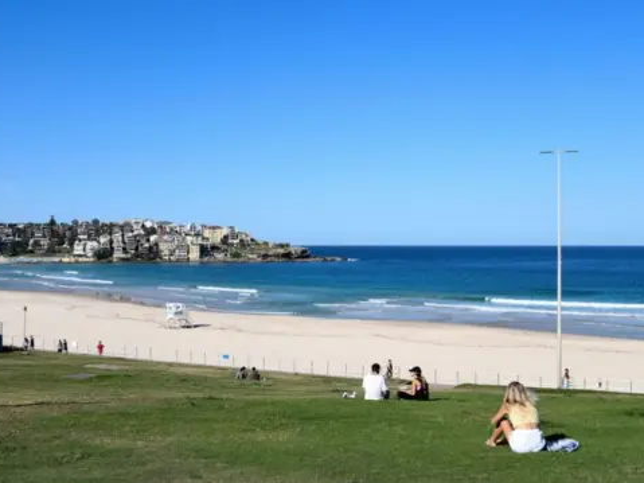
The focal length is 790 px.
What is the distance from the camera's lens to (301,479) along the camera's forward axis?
9.10 meters

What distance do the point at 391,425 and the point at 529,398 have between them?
8.82 ft

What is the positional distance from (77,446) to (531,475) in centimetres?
616

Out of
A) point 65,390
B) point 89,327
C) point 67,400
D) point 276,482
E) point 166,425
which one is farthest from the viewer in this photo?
point 89,327

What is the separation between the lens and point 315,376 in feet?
99.2

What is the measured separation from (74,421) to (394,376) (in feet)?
79.7

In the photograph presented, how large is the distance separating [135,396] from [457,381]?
18145 millimetres

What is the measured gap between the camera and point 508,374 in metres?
35.3

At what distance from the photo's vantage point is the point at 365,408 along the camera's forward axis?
14.1 meters

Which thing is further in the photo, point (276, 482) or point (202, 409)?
point (202, 409)

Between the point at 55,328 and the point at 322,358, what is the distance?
23.4 metres

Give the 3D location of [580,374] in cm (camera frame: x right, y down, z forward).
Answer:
(1162, 600, 3568)

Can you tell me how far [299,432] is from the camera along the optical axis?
12128 millimetres

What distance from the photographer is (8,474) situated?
9306mm

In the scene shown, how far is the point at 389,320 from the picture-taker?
62.1 meters

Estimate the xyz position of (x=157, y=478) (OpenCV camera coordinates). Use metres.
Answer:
(-1.92, 2.76, 9.14)

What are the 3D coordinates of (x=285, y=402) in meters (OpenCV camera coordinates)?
(-0.71, 3.17, 15.42)

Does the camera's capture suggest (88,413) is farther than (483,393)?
No

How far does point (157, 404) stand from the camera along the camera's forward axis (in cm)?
1522

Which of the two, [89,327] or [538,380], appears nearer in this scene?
[538,380]

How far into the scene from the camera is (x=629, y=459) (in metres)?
10.1

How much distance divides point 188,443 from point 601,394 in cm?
1432

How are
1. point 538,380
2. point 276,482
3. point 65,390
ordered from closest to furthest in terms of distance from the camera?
point 276,482 → point 65,390 → point 538,380
